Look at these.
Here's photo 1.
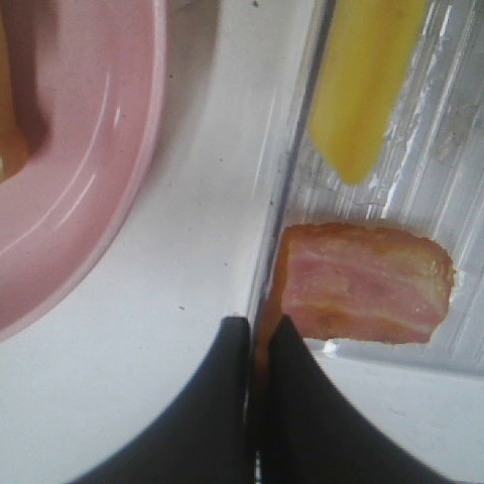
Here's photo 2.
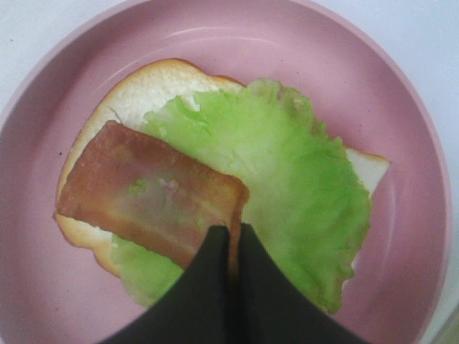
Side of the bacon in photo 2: left.
